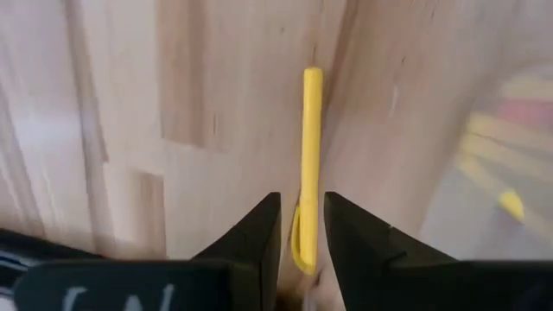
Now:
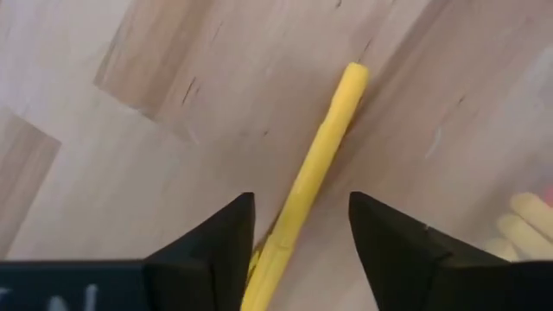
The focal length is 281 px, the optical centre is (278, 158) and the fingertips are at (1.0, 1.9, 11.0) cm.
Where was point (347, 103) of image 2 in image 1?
[314, 102]
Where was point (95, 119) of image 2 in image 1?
[172, 158]
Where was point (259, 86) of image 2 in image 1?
[253, 105]
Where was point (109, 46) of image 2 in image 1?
[159, 113]
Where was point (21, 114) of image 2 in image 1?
[137, 168]
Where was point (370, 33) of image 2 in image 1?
[312, 41]
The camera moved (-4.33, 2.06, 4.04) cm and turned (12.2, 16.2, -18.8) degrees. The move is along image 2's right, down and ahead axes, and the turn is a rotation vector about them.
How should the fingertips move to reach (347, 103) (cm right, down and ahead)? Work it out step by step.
In image 1: (314, 102)
Lens distortion: small
With the camera's turn undone = (314, 102) rotated by (-12.2, -16.2, 18.8) degrees = (241, 163)
Shift in x = 241 - 347 = -106 px
Pixels from centre = 241 - 278 = -37 px
Depth = (focal length * move right - pixels from centre * move ahead) / shift = (281 * (-4.33) - (-37) * 4.04) / (-106) = (-1216.73 - (-149.48)) / (-106) = -1067.25 / (-106) = 10.1 cm
Right of the camera = (x - centre x) * depth / focal length = (347 - 278) * 10.1 / 281 = 2.5 cm
Down from the camera = (y - centre y) * depth / focal length = (103 - 158) * 10.1 / 281 = -2.0 cm
From the fingertips = (right, down, depth) - fingertips = (2.5, -2.0, 10.1) - (1.0, 1.9, 11.0) = (1.5, -3.9, -0.9) cm
Between the fingers? no
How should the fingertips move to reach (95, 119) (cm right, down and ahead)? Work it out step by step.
In image 1: (172, 158)
Lens distortion: small
With the camera's turn undone = (172, 158) rotated by (-12.2, -16.2, 18.8) degrees = (63, 168)
Shift in y = 168 - 119 = 49 px
Pixels from centre = 168 - 158 = 10 px
Depth = (focal length * move down - pixels from centre * move ahead) / shift = (281 * 2.06 - 10 * 4.04) / 49 = (578.86 - 40.4) / 49 = 538.46 / 49 = 11.0 cm
Right of the camera = (x - centre x) * depth / focal length = (95 - 278) * 11.0 / 281 = -7.2 cm
Down from the camera = (y - centre y) * depth / focal length = (119 - 158) * 11.0 / 281 = -1.5 cm
From the fingertips = (right, down, depth) - fingertips = (-7.2, -1.5, 11.0) - (1.0, 1.9, 11.0) = (-8.2, -3.4, 0.0) cm
Between the fingers? no
